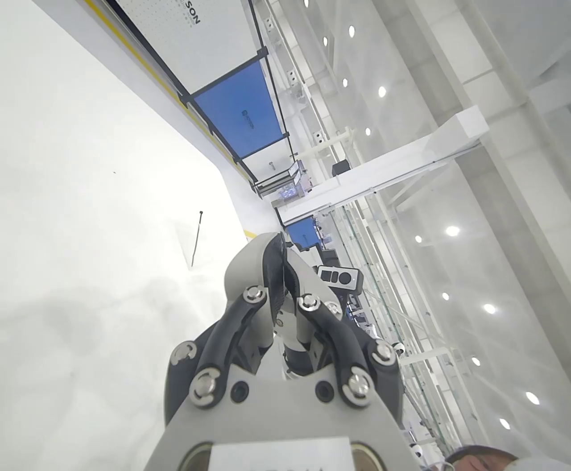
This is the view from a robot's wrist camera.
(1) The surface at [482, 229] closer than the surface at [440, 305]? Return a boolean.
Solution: true
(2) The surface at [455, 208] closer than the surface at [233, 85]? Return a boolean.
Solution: false
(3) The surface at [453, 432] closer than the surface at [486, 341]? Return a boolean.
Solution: false
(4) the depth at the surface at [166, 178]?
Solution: about 0.39 meters
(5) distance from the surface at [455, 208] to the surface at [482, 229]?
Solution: about 0.46 meters
